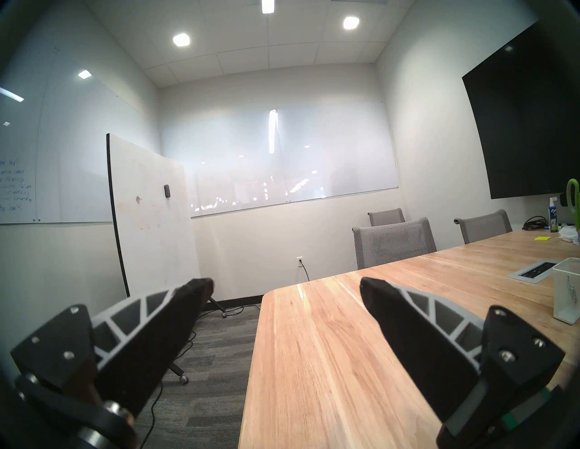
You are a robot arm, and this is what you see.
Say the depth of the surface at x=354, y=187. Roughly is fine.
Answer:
~2.8 metres
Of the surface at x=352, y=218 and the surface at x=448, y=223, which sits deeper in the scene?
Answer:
The surface at x=352, y=218
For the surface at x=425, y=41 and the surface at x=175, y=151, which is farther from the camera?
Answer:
The surface at x=175, y=151
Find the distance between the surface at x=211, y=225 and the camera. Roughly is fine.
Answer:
~2.7 metres
